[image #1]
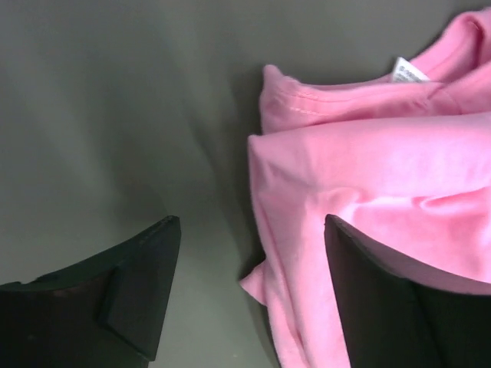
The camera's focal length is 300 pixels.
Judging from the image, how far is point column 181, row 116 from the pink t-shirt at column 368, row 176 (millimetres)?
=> 96
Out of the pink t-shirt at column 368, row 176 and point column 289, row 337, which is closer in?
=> pink t-shirt at column 368, row 176
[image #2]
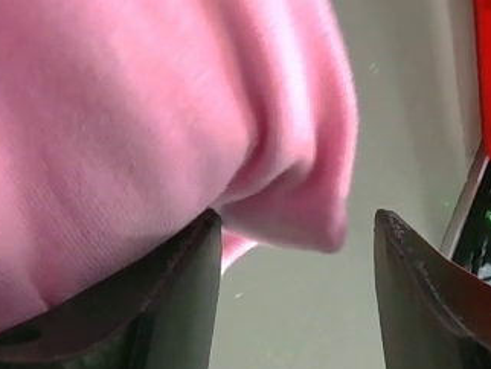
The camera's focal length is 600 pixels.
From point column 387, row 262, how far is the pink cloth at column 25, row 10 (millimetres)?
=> 83
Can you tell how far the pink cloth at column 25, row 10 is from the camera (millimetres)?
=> 92
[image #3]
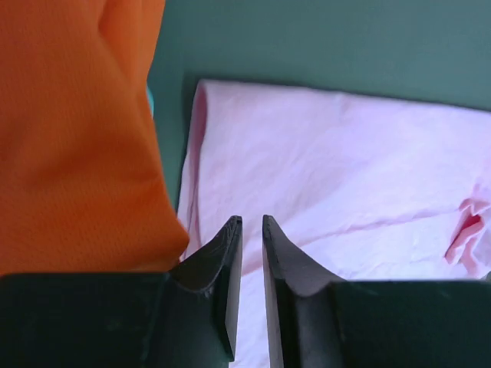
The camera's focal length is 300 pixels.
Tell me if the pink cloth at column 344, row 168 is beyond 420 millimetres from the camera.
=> No.
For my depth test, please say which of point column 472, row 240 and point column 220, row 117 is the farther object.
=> point column 472, row 240
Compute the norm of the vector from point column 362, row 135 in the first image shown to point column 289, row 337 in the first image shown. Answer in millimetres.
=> 124
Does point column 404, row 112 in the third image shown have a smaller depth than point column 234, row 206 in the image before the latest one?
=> No.
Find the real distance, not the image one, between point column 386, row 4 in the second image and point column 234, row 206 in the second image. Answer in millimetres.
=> 134
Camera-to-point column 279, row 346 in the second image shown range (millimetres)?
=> 240
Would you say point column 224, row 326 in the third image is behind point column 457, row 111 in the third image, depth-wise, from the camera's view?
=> No.
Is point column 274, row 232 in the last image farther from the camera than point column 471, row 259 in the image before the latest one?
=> No.
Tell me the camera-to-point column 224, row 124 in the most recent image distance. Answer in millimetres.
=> 192
